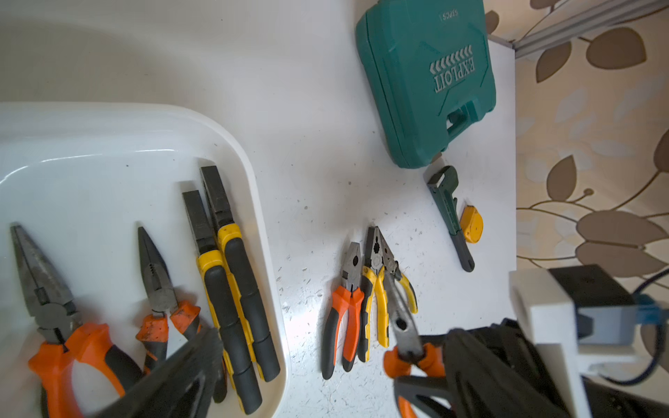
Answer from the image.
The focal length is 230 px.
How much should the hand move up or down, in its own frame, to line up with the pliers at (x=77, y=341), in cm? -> down 5.7cm
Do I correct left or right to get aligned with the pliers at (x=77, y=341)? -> left
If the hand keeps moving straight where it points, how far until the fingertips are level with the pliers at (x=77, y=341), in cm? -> 3.9cm
